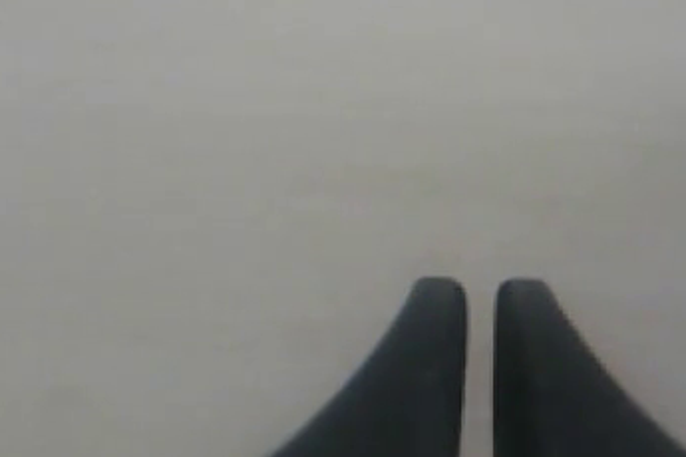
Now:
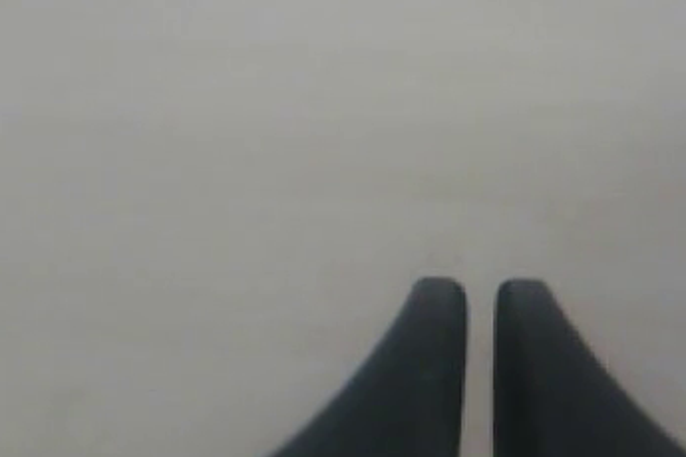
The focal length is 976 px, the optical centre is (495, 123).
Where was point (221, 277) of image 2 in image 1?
[220, 276]
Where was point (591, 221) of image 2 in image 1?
[590, 221]
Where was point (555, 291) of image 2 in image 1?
[555, 290]
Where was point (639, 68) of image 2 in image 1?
[639, 68]
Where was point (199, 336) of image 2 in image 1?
[197, 336]
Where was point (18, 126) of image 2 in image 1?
[17, 124]
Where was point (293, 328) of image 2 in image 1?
[291, 328]
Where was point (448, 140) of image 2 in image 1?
[447, 139]
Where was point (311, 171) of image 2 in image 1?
[310, 171]
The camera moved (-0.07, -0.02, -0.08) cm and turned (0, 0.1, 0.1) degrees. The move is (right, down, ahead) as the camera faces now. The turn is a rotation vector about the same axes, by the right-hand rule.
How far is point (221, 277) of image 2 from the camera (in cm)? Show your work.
Same point in image 1: (220, 276)
Lens distortion: small
With the camera's turn undone = (220, 276) rotated by (0, -0.1, -0.1) degrees = (218, 277)
Parallax in x = 218 - 221 = -3 px, too small to triangulate
Estimated depth ≈ 38.2 cm
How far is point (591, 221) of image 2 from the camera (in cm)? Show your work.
Same point in image 1: (590, 221)
Lens distortion: small
With the camera's turn undone = (590, 221) rotated by (0, -0.1, -0.1) degrees = (588, 221)
Parallax in x = 588 - 591 = -3 px, too small to triangulate
Estimated depth ≈ 41.0 cm
